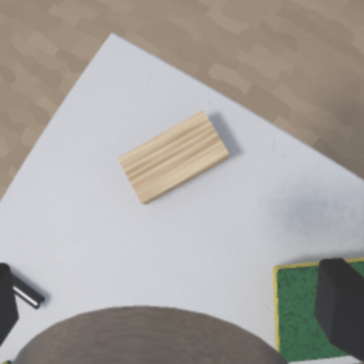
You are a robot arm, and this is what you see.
The battery at (27, 293) lies at roughly 34.3 cm from the camera.
Looking through the camera, the sponge at (300, 301) is about 29.3 cm away.
Seen from the camera, the block at (173, 157) lies at a depth of 33.3 cm.
Between the spot at pixel (7, 340) and the spot at pixel (220, 81), the one more in the foreground is the spot at pixel (7, 340).
Of the spot at pixel (33, 334) and the spot at pixel (219, 16), the shallower in depth is the spot at pixel (33, 334).
The distance from the camera to the spot at pixel (363, 67) is 123.1 cm.
The distance between the lens and the spot at pixel (173, 226) is 34.8 cm.
